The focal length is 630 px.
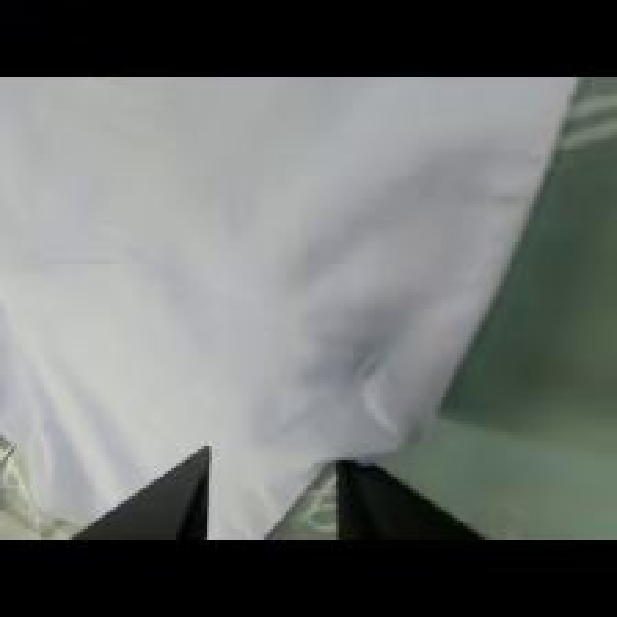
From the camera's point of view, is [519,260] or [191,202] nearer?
[519,260]

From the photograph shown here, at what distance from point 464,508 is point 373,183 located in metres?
0.089

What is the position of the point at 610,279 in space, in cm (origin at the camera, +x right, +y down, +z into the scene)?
(6.5, -1.2, 12.0)

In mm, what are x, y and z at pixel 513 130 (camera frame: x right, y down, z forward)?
(45, -39, 115)

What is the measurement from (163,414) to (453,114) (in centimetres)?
15.5

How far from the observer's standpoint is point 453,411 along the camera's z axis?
0.153 meters

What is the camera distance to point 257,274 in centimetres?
16.8

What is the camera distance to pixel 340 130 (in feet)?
0.446

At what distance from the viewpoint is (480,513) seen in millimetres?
164

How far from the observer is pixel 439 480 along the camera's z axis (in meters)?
0.167

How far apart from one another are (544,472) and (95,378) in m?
0.179

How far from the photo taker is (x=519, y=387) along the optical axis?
0.459 ft

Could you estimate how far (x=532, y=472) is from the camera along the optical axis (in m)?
0.149

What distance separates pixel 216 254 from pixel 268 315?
2.3cm

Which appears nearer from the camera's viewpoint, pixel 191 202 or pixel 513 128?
pixel 513 128

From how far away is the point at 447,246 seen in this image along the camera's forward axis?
0.130 m

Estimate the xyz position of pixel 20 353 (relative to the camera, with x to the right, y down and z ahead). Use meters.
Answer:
(-0.113, 0.005, 0.289)

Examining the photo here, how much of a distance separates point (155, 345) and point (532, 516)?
0.423ft

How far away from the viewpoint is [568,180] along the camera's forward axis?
0.115 meters

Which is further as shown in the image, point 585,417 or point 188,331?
point 188,331

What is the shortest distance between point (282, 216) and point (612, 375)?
8.0 cm
